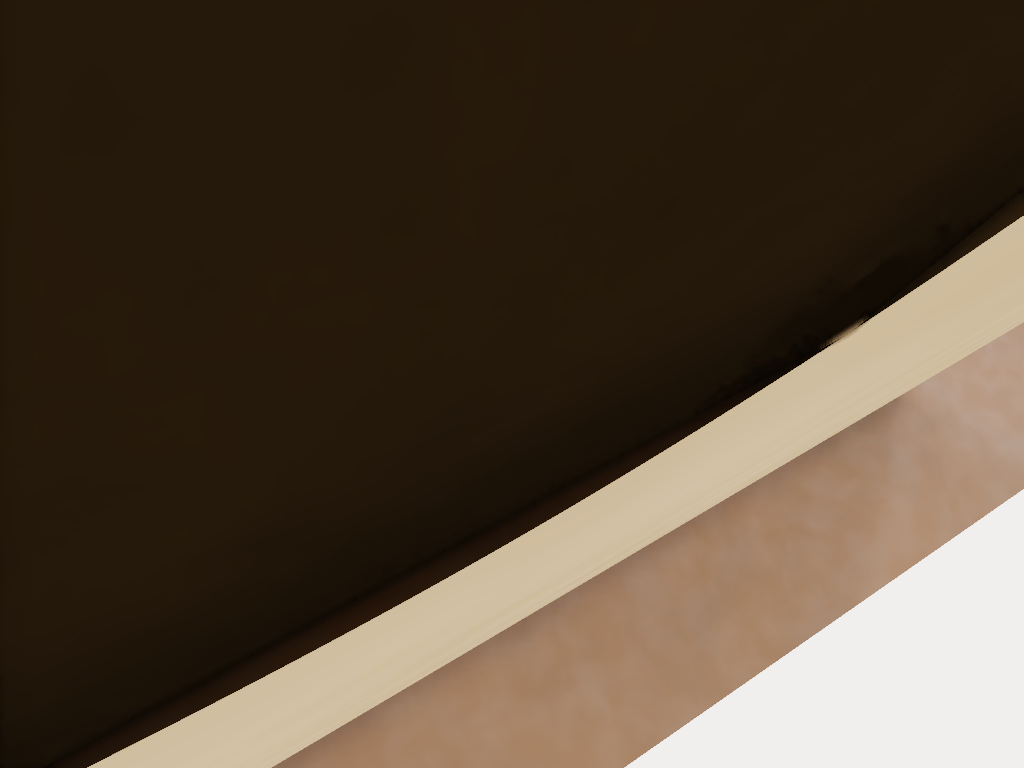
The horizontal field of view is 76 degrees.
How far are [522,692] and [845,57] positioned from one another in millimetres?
733

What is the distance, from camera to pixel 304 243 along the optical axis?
0.627 ft

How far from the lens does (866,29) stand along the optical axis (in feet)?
0.820

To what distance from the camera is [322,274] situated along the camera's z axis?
8.20 inches

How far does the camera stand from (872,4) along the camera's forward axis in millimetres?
237

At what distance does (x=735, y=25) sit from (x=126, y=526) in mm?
316

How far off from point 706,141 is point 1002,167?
48.0cm

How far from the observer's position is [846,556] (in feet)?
2.908

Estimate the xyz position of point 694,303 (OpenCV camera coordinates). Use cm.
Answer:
(12.6, -5.6, 44.9)

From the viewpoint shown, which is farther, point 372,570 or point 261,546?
point 372,570

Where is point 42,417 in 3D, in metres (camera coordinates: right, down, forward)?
(-0.143, 0.010, 0.199)

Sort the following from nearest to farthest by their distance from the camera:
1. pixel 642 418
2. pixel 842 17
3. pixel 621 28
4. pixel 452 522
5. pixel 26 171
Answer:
pixel 26 171 < pixel 621 28 < pixel 842 17 < pixel 452 522 < pixel 642 418

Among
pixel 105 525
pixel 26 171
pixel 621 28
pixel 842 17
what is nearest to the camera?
pixel 26 171

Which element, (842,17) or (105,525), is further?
(105,525)

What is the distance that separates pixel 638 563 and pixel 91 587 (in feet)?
2.163

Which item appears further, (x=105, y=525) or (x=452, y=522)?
(x=452, y=522)

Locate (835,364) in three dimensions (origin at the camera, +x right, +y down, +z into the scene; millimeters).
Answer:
(12, -1, 23)

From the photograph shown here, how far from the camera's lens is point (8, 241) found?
14.2cm

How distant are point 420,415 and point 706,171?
193 mm

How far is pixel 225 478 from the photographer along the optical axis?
0.998ft

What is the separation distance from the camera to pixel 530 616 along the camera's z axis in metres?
0.816

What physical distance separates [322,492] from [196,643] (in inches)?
11.32

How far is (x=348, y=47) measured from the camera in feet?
0.470
